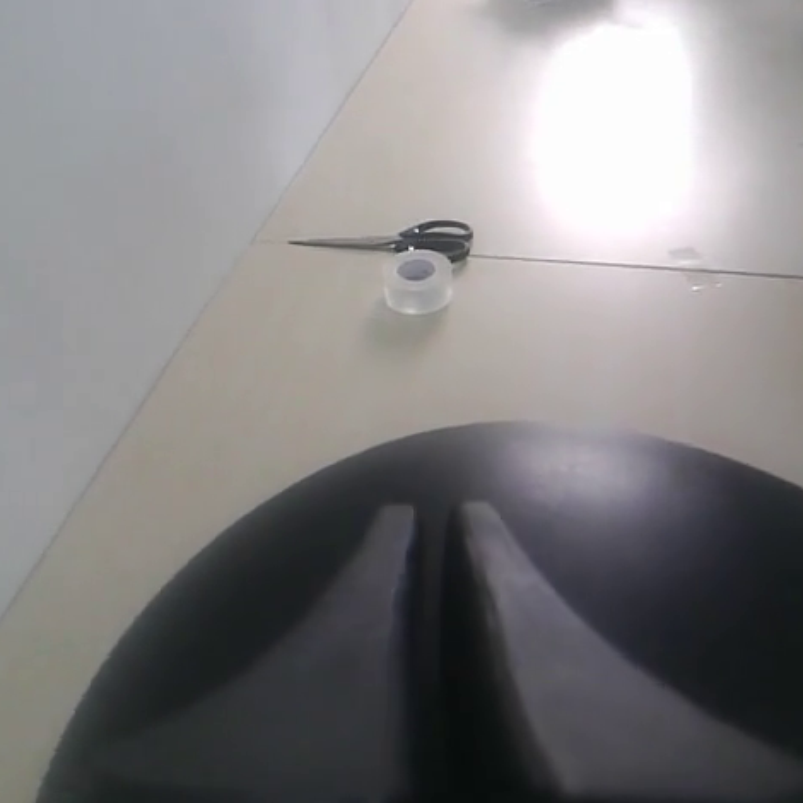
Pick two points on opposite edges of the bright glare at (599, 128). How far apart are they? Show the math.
Real size ≈ 19.5 cm
Edge pixels: (533, 128), (689, 128)
Size in the image = 689 - 533 = 156 px
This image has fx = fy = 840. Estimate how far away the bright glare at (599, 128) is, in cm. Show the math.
Distance = focal length * real size / size in the image = 840 * 19.5 / 156 = 105.0 cm
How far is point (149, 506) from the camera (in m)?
0.691
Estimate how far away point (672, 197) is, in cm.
95.6
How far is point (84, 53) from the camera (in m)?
0.639
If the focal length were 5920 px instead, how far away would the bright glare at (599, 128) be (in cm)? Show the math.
Distance = focal length * real size / size in the image = 5920 * 19.5 / 156 = 740.0 cm
